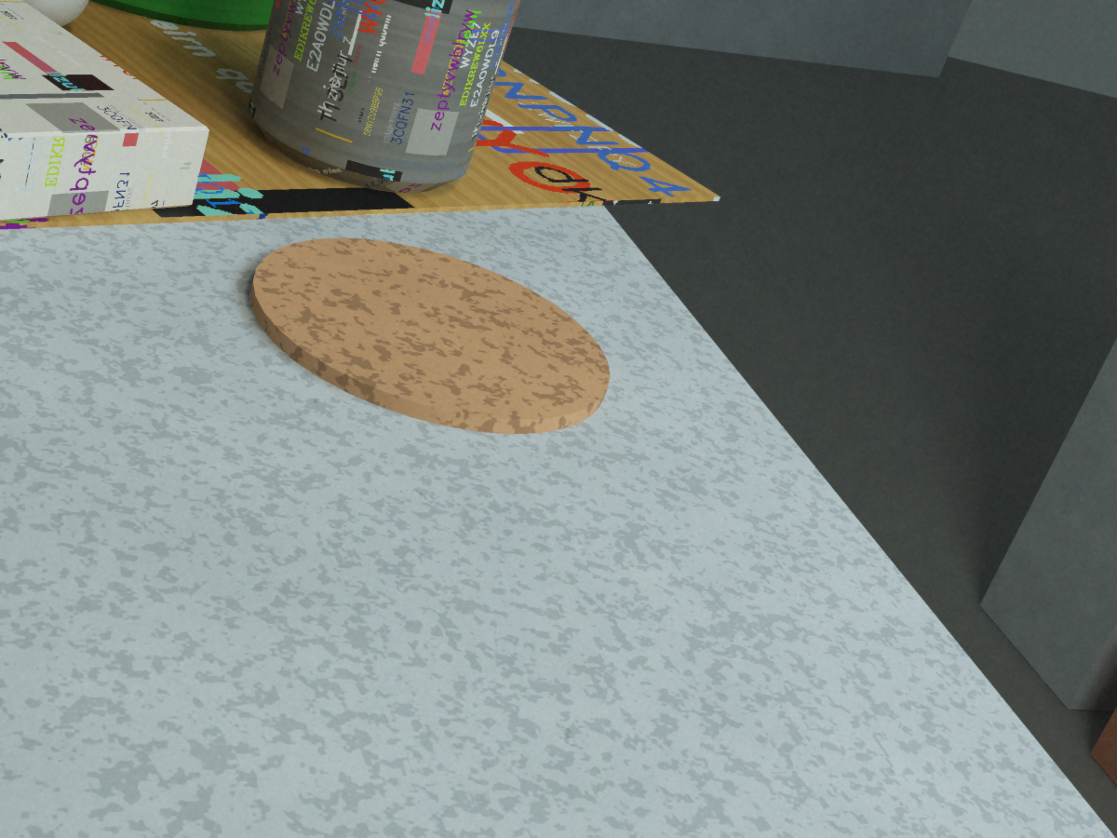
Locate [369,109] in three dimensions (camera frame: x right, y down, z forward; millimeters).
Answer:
(-54, -89, 490)

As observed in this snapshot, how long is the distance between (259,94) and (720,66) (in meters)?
4.52

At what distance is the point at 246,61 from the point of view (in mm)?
576

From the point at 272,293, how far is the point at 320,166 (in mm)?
94

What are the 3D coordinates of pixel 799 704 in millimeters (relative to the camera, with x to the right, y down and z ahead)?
(48, 57, 339)

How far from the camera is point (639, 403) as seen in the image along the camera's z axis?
44.0 centimetres

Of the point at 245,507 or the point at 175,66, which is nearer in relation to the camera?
the point at 245,507

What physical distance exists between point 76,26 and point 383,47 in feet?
0.43

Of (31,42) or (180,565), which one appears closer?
(180,565)

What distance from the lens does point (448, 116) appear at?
501 mm

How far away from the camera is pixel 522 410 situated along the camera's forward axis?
0.41 metres

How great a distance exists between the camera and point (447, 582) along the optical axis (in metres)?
0.34

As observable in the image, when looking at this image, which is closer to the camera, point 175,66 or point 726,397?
point 726,397

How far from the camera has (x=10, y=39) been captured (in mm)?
455

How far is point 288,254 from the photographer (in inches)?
17.40

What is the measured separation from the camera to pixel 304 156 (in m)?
0.50

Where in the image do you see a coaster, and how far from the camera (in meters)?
(429, 335), 0.426 meters

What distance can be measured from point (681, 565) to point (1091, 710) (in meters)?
2.09
